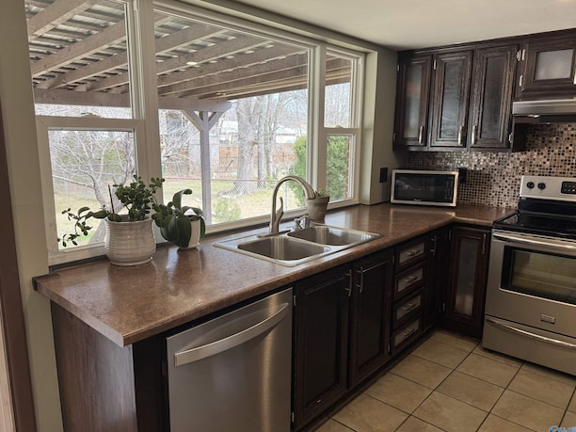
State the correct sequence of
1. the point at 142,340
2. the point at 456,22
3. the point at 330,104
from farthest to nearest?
the point at 330,104, the point at 456,22, the point at 142,340

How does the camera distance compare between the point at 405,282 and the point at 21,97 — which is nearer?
the point at 21,97

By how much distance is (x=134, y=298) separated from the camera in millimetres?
1481

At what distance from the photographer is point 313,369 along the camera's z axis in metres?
2.02

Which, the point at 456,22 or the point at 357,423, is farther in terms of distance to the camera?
the point at 456,22

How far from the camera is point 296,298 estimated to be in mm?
1835

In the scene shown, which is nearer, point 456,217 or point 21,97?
point 21,97

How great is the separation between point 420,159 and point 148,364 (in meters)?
3.11

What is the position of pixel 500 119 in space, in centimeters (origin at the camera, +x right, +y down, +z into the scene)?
(156, -71, 308)

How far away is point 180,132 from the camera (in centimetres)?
226

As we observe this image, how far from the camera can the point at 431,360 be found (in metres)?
2.76

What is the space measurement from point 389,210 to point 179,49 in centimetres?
194

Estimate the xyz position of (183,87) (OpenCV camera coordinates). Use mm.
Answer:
(-567, -696, 2253)

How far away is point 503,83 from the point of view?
120 inches

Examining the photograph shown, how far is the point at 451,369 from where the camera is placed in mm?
2665

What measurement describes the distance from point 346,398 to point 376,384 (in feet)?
0.86

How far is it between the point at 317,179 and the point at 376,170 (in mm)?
665

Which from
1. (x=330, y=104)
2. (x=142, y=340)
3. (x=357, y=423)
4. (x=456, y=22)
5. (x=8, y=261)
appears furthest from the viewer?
(x=330, y=104)

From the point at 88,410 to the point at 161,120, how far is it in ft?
4.49

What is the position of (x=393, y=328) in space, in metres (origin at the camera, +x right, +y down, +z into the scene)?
(0.66, 0.69, 2.60)

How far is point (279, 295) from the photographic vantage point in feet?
5.69

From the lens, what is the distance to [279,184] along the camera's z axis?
2470 mm

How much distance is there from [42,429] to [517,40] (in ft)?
11.8
